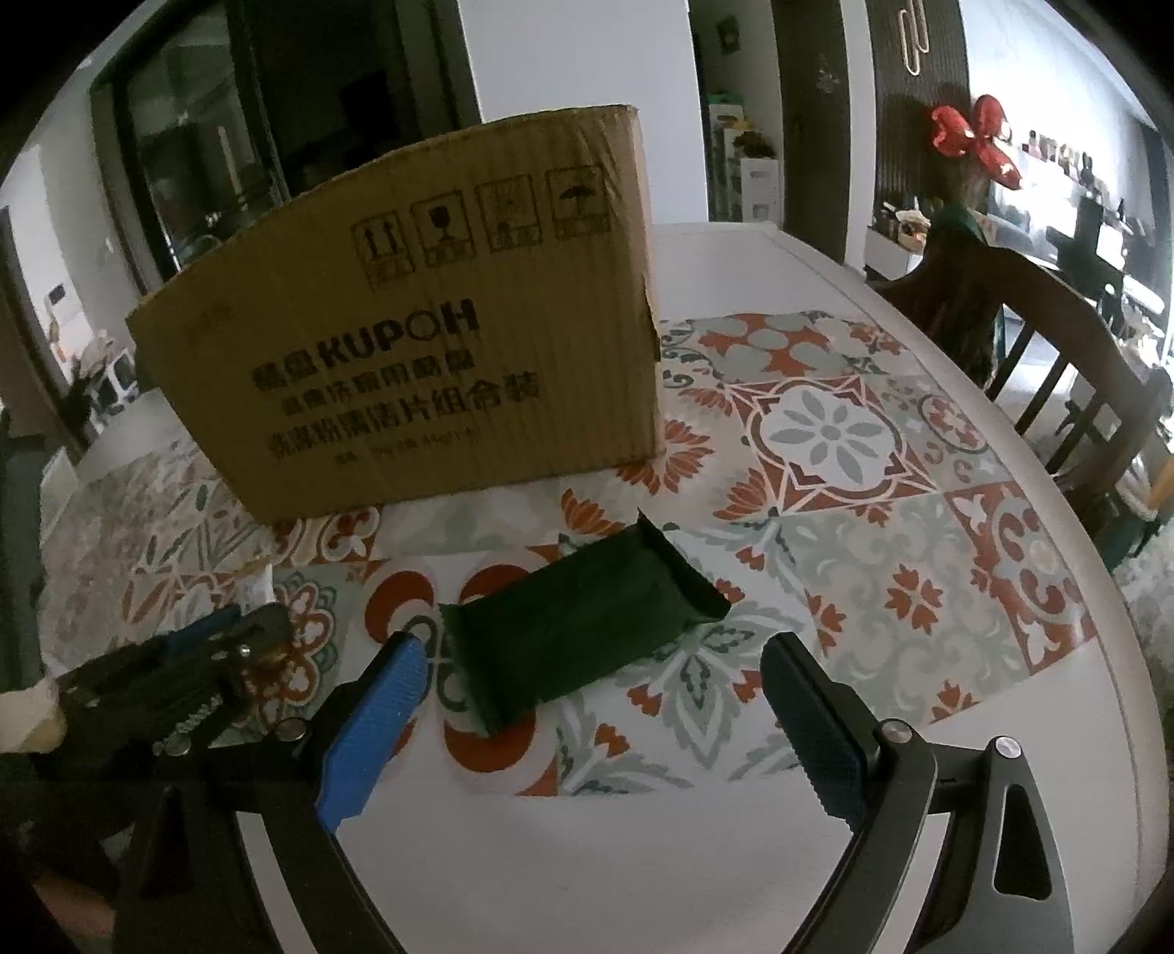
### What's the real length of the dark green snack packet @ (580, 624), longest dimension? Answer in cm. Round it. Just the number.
9

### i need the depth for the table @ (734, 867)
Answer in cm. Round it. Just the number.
9

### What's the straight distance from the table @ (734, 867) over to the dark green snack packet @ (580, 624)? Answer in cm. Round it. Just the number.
9

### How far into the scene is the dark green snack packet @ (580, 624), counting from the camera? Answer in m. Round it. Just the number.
0.14

